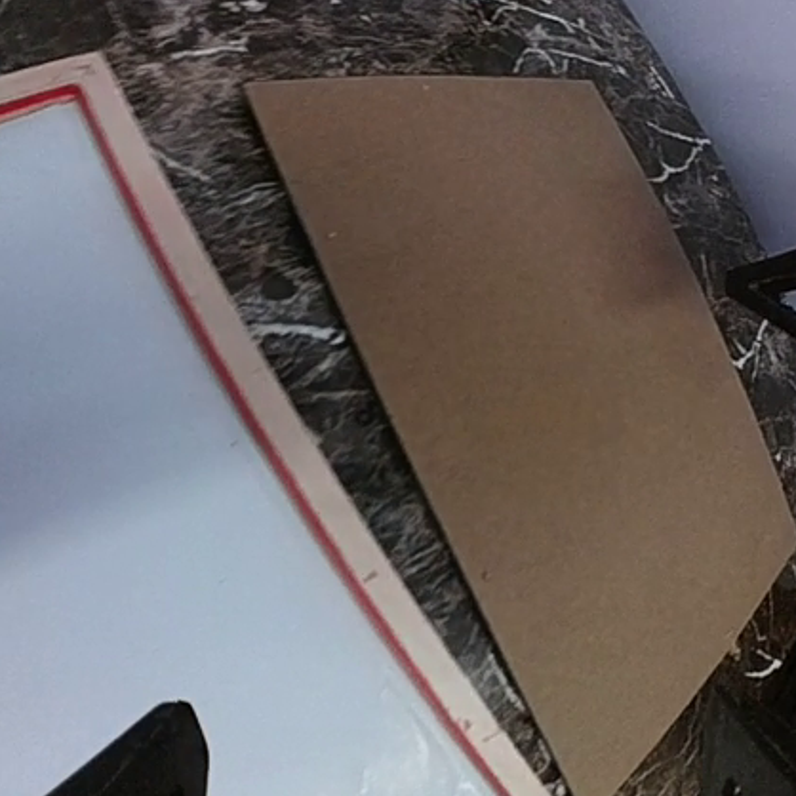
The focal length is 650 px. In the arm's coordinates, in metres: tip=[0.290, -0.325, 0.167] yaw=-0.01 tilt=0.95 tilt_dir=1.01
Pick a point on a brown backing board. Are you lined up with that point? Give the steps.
Brown backing board: pixel (528, 317)
Where the gripper would land if it went straight down: (201, 670)
Gap right in the picture ≈ 0.158 m
Gap up in the picture ≈ 0.179 m
Picture right, in the arm's axes = (cos(yaw), sin(yaw)) = (cos(-0.01), sin(-0.01)) = (1.000, -0.010)
Picture up, in the arm's axes = (-sin(yaw), cos(yaw)) = (0.010, 1.000)
Move = gap right × picture right + gap up × picture up = 0.158 × (1.000, -0.010) + 0.179 × (0.010, 1.000) = (0.160, 0.177) m
Target = tip + move = (0.290, -0.325) + (0.160, 0.177) = (0.450, -0.148) m
Distance to move = √(0.160² + 0.177²) = 0.239 m
Lined up (within 0.02 m)? 0.239 ≥ 0.02, so no
